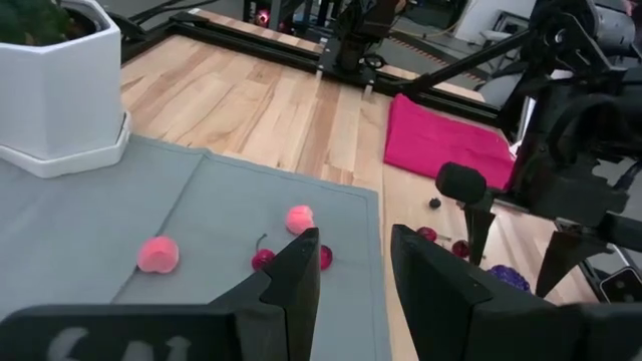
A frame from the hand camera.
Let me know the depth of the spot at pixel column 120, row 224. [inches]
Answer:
12.2
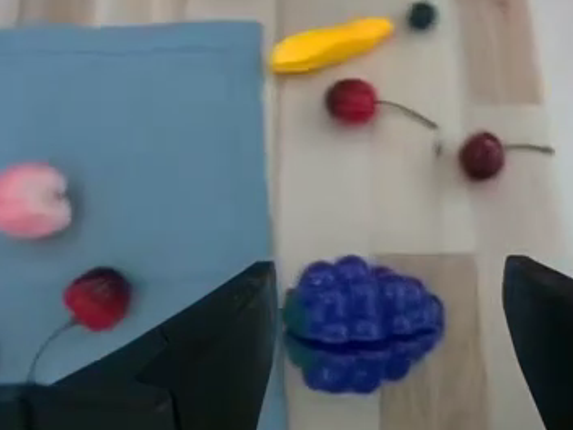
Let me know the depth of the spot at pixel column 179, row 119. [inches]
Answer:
9.7
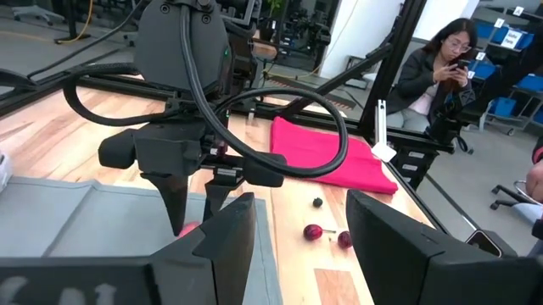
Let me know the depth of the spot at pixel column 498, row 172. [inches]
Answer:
129.8
